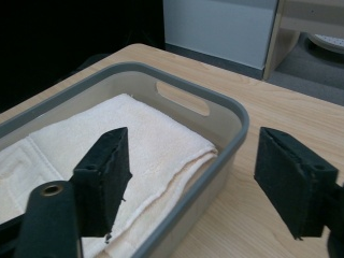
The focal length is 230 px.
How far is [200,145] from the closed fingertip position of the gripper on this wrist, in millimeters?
118

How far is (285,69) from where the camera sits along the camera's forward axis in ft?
4.812

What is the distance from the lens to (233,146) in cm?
18.8

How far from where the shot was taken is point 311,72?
1423 mm

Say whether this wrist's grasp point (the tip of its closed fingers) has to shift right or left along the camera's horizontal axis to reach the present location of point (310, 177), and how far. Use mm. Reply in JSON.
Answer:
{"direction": "right", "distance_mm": 30}

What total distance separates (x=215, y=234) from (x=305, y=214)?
17.2cm

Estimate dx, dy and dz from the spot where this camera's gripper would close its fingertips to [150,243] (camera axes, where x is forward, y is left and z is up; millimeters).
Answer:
(24, 23, -61)

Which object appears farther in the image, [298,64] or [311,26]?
[298,64]

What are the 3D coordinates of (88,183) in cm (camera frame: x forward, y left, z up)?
(6.8, 2.4, -1.6)

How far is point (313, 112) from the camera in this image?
1.101 feet

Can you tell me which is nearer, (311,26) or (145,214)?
(145,214)

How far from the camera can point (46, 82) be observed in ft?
3.274

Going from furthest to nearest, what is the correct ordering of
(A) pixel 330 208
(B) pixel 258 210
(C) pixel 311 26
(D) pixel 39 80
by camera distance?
1. (C) pixel 311 26
2. (D) pixel 39 80
3. (B) pixel 258 210
4. (A) pixel 330 208

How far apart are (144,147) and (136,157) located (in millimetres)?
14

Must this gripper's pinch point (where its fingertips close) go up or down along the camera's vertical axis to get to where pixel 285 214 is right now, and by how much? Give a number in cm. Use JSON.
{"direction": "down", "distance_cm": 2.3}

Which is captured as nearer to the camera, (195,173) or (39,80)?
(195,173)

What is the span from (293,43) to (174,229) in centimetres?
178.8

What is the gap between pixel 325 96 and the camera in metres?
1.253

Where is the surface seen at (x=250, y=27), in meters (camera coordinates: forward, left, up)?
(1.246, -0.425, 0.546)

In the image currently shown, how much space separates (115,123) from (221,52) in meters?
1.311

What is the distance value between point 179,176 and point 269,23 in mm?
1247

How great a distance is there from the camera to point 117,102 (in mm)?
275

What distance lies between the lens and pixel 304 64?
1.495m

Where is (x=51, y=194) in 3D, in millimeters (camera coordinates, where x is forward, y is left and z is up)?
(64, 33, -18)

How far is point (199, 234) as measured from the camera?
22.4 cm

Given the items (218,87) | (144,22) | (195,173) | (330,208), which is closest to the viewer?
(330,208)

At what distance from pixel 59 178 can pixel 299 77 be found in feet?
4.983
